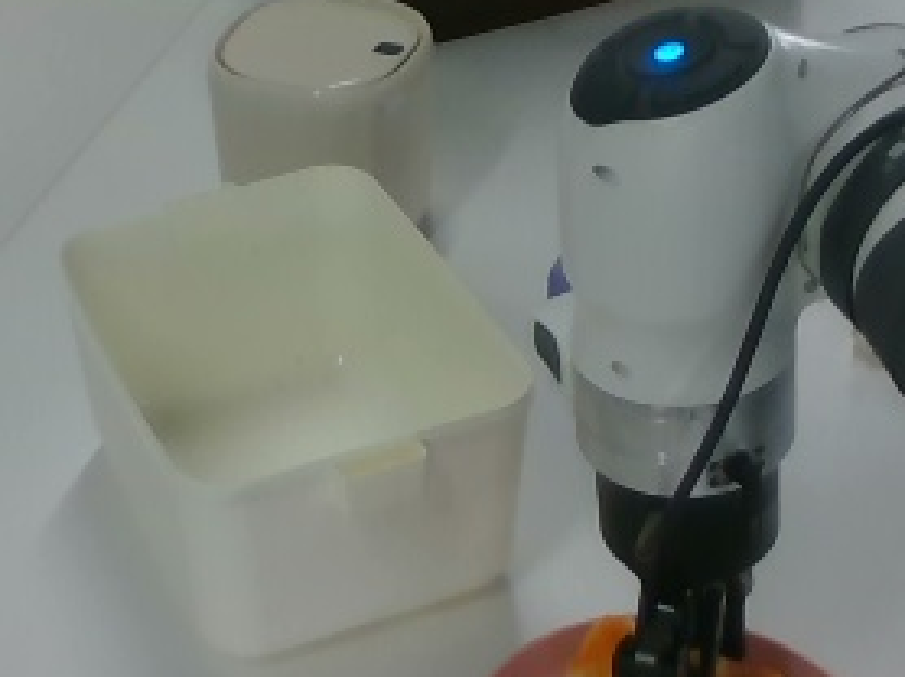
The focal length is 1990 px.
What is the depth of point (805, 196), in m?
0.727
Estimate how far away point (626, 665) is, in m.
0.809
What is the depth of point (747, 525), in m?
0.794
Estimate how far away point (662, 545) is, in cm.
79.9
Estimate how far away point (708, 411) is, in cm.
74.4
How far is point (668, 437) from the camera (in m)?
0.754
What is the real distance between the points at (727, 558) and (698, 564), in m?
0.012
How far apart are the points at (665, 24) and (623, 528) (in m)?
0.214
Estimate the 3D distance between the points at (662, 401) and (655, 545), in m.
0.083
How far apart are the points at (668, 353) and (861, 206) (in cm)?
8.7
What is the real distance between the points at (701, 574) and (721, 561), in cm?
1.0
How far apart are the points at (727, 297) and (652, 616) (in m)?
0.174
